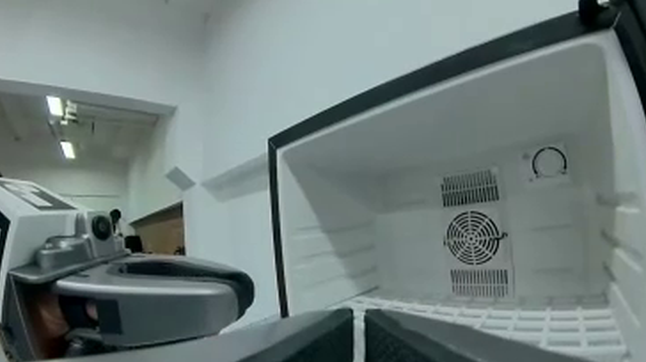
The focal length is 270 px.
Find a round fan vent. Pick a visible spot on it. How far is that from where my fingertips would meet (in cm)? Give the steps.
Where the fingertips would meet: at (334, 298), depth ≈ 10.7 cm
Round fan vent: at (474, 236), depth ≈ 37.7 cm
Ahead = object depth − fingertip depth = 37.7 − 10.7 = 27.0 cm
Right of the fingertips ≈ 19.4 cm
Down from the fingertips ≈ 4.3 cm
Total distance = √(ahead² + right² + down²) = √(27.0² + 19.4² + 4.3²) = 33.5 cm
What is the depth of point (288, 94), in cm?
133.7
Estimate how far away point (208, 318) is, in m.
0.111
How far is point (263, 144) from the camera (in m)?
1.458
